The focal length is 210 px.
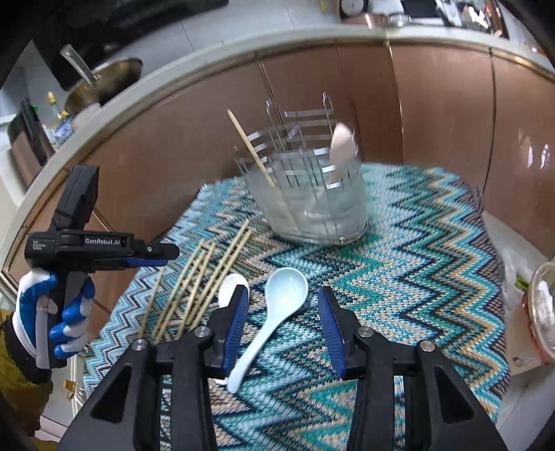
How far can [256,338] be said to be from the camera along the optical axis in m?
0.200

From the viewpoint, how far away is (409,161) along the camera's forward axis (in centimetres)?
87.7

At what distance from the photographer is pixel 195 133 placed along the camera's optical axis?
0.452 metres

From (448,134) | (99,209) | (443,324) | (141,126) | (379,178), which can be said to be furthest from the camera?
(448,134)

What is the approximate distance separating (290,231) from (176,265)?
0.717ft

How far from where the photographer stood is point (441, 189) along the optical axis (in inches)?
10.35

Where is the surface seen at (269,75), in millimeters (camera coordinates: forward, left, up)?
(454, 35, 430)

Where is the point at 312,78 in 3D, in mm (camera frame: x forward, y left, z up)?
(509, -89, 474)

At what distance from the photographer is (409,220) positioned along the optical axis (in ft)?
0.821

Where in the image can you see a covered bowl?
[545, 305]

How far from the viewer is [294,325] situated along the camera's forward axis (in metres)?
0.208

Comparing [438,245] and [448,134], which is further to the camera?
[448,134]

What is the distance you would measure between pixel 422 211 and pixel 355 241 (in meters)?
0.111

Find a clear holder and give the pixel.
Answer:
(312,194)

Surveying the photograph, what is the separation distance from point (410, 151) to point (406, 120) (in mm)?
158

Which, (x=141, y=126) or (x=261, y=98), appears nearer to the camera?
(x=141, y=126)

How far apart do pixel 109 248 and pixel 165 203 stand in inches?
15.86

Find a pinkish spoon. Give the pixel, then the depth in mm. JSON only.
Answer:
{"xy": [342, 146], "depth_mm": 176}

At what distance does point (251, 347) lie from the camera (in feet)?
0.633

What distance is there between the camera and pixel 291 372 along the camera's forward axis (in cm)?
17.2

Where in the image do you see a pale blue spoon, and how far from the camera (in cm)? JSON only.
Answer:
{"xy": [274, 305], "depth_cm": 22.3}
